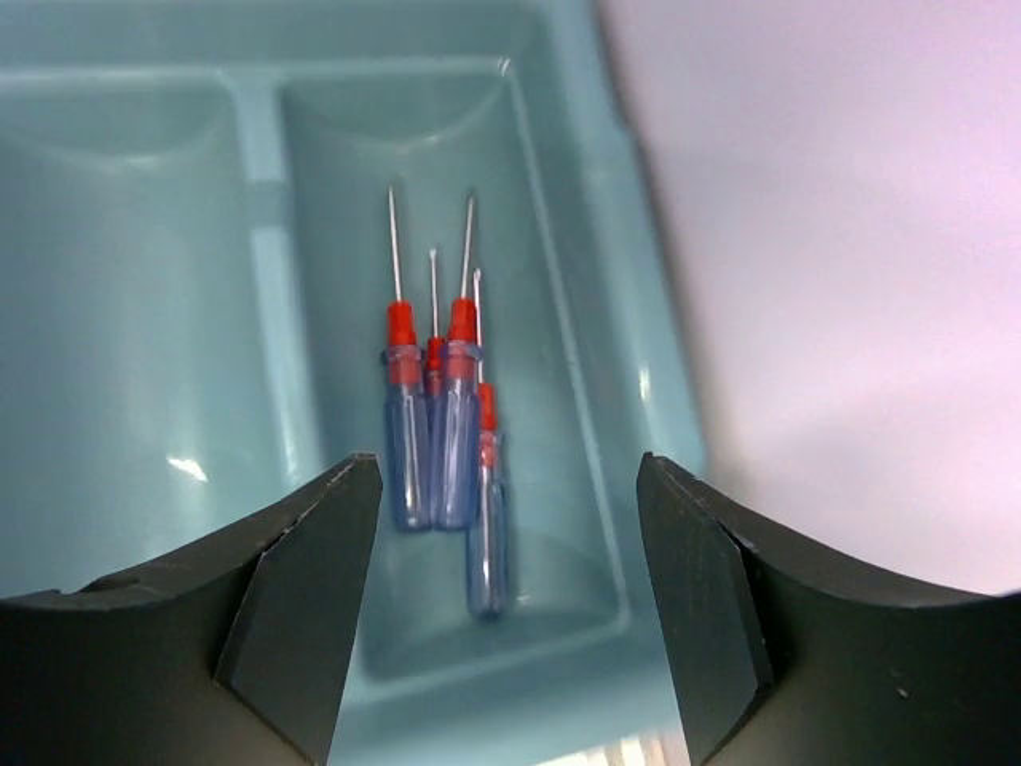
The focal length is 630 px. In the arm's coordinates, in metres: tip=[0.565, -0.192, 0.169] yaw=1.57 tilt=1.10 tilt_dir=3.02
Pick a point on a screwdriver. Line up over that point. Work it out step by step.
Screwdriver: at (406, 399)
Spot straight below the gripper: (445, 494)
Gap right in the image ≈ -0.018 m
Gap up in the image ≈ 0.041 m
Image right, in the arm's axes = (cos(yaw), sin(yaw)) = (cos(1.57), sin(1.57)) = (0.001, 1.000)
Image up, in the arm's axes = (-sin(yaw), cos(yaw)) = (-1.000, 0.001)
Move = gap right × image right + gap up × image up = -0.018 × (0.001, 1.000) + 0.041 × (-1.000, 0.001) = (-0.041, -0.018) m
Goal = tip + move = (0.565, -0.192) + (-0.041, -0.018) = (0.524, -0.210) m
Distance to move = √((-0.041)² + (-0.018)²) = 0.045 m
Lined up before moving (within 0.02 m)? 0.045 ≥ 0.02, so no
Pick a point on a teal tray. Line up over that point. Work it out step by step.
Teal tray: at (203, 152)
Spot straight below the gripper: (445, 494)
Gap right in the image ≈ -0.110 m
Gap up in the image ≈ 0.147 m
Image right, in the arm's axes = (cos(yaw), sin(yaw)) = (cos(1.57), sin(1.57)) = (0.001, 1.000)
Image up, in the arm's axes = (-sin(yaw), cos(yaw)) = (-1.000, 0.001)
Move = gap right × image right + gap up × image up = -0.110 × (0.001, 1.000) + 0.147 × (-1.000, 0.001) = (-0.147, -0.110) m
Goal = tip + move = (0.565, -0.192) + (-0.147, -0.110) = (0.418, -0.302) m
Distance to move = √((-0.147)² + (-0.110)²) = 0.184 m
Lined up before moving (within 0.02 m)? 0.184 ≥ 0.02, so no
